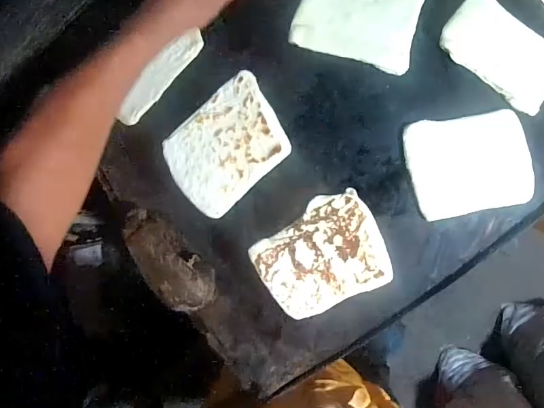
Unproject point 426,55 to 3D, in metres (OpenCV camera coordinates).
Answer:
(0.173, -0.177, 0.440)

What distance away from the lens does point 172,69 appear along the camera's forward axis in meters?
0.496

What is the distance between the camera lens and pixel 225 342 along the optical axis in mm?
532

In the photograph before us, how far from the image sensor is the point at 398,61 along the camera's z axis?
0.446 metres

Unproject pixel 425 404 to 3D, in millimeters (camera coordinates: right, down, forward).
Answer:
(484, 662, 1189)

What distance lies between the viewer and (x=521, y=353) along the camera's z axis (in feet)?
3.204

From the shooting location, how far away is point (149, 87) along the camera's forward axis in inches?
20.02

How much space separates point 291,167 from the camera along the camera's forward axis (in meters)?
0.484

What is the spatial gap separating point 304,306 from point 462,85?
32.3cm

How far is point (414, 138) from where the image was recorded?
1.458 ft

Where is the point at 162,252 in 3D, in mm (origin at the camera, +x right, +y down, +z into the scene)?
(-128, 54, 471)

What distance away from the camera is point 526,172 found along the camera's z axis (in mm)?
431

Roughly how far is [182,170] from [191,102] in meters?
0.083

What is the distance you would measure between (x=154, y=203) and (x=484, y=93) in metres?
0.430

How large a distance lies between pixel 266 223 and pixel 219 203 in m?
0.062

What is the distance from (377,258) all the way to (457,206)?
0.111 metres

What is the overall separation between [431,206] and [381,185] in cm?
6.3

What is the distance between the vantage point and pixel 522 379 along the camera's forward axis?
0.911 metres
